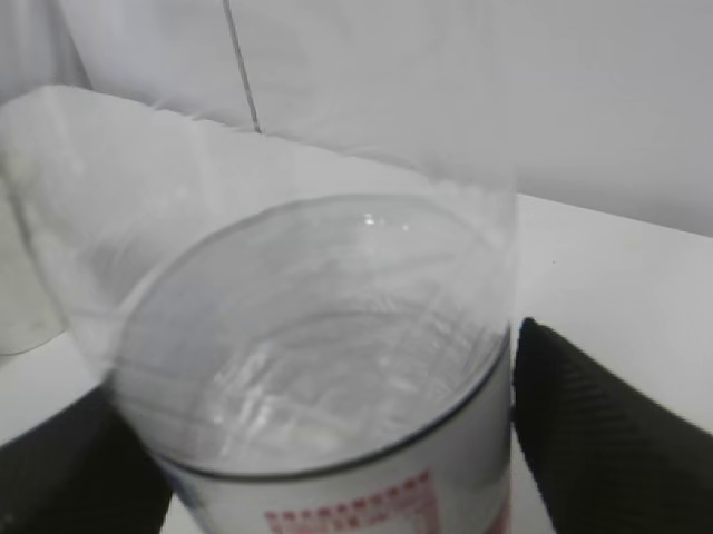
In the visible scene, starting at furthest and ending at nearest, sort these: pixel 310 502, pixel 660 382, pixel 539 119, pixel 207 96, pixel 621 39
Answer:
1. pixel 207 96
2. pixel 539 119
3. pixel 621 39
4. pixel 660 382
5. pixel 310 502

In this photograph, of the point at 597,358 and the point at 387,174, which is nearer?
the point at 597,358

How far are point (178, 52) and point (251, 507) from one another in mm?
529

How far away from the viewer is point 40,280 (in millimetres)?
290

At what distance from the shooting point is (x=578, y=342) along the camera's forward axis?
9.39 inches

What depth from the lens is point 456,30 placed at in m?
0.328

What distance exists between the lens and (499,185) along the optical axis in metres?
0.354

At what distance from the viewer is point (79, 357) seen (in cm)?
28.4

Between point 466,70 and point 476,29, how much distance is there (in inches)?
1.00

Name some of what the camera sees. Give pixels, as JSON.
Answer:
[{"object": "bottle", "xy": [324, 335]}]

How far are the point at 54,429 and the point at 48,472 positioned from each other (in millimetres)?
12

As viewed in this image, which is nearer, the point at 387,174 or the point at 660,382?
the point at 660,382

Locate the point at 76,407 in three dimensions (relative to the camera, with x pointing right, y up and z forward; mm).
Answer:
(-44, -25, 86)

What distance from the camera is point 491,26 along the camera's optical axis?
12.35 inches

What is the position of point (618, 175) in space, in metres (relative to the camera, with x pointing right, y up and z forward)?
(0.148, 0.041, 0.314)

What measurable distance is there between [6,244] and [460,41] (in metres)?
0.270

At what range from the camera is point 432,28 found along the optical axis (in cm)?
33.7

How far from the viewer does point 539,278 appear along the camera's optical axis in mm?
276
